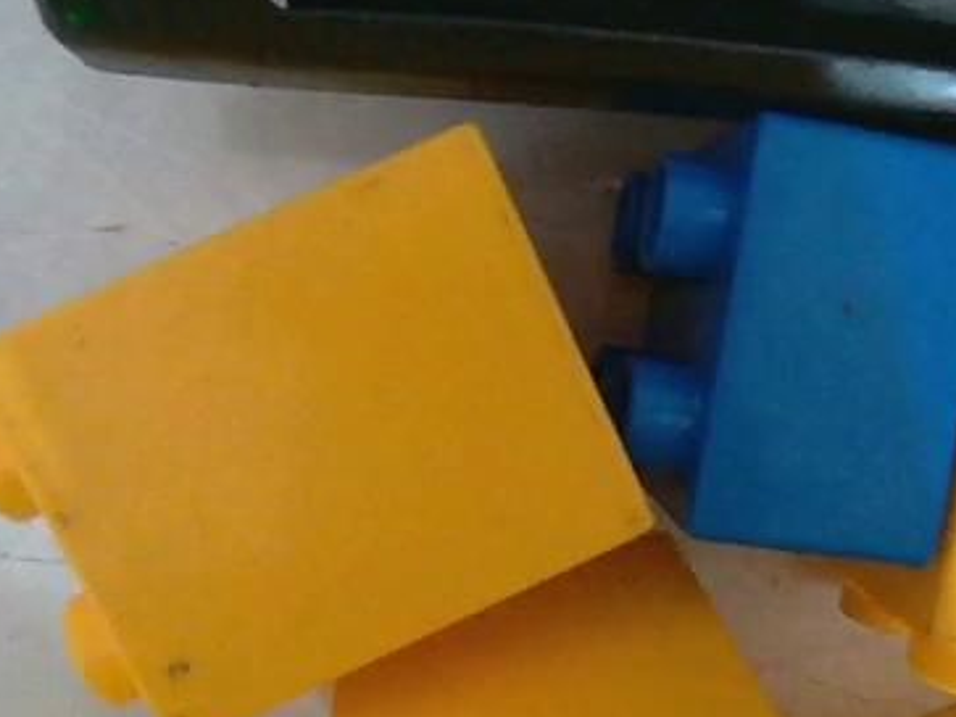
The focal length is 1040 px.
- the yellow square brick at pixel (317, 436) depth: 2.8 in
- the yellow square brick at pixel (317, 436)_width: 1.5 in
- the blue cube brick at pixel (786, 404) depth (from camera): 3.0 in
